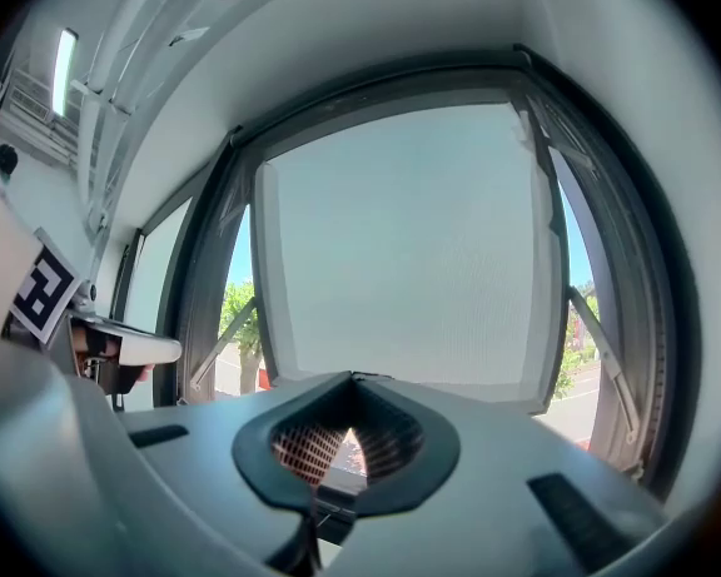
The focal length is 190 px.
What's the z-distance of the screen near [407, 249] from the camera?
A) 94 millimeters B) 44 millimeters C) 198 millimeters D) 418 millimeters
D
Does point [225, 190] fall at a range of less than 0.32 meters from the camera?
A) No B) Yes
A
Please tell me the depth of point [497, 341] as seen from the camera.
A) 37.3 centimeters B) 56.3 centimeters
A
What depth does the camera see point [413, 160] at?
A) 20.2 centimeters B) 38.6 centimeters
B
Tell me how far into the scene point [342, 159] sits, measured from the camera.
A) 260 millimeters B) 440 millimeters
B
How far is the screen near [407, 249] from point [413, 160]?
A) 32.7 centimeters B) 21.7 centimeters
B
